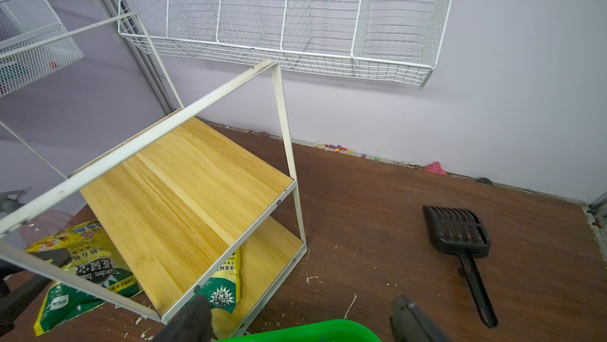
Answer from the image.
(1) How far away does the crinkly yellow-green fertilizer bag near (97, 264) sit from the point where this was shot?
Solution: 29 centimeters
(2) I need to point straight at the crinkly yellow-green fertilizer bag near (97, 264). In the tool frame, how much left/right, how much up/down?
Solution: 26 centimeters left; 13 centimeters down
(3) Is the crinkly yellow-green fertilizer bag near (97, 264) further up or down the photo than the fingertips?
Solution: up
